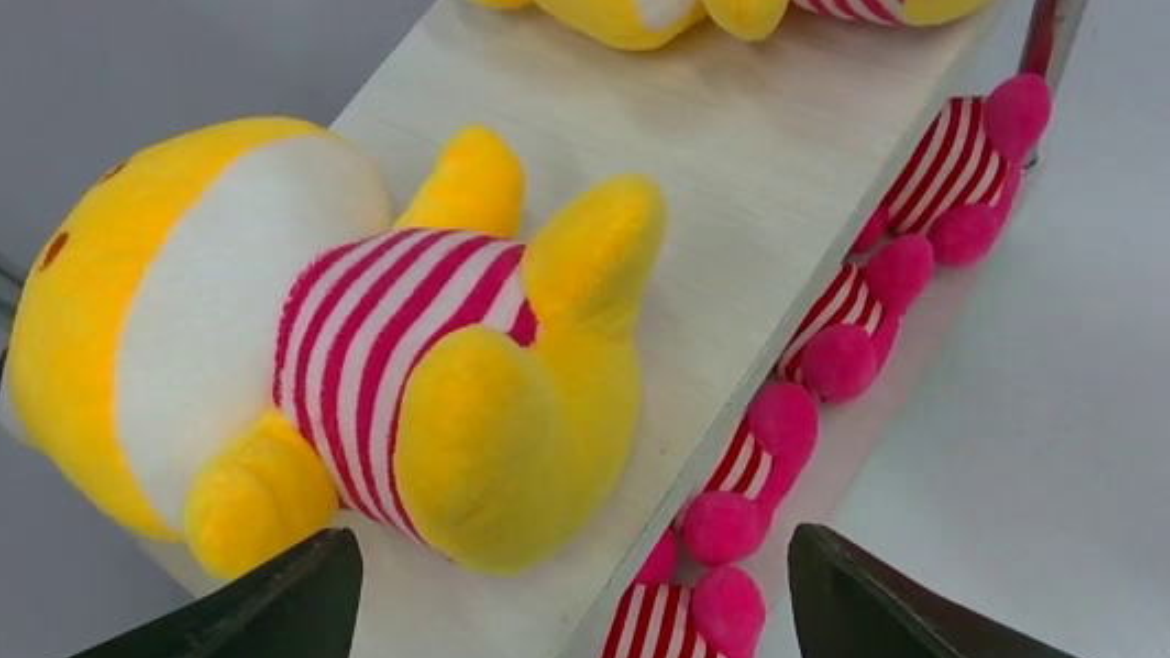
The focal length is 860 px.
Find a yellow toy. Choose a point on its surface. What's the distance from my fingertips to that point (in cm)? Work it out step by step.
Where the fingertips would meet: pixel (570, 550), depth ≈ 14.9 cm
Yellow toy: pixel (249, 355), depth ≈ 21.1 cm
Ahead = object depth − fingertip depth = 21.1 − 14.9 = 6.2 cm
Right of the fingertips ≈ -7.8 cm
Down from the fingertips ≈ -4.0 cm
Total distance = √(ahead² + right² + down²) = √(6.2² + (-7.8)² + (-4.0)²) = 10.7 cm
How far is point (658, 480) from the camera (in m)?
0.24
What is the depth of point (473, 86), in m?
0.33
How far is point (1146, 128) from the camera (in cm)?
62.4
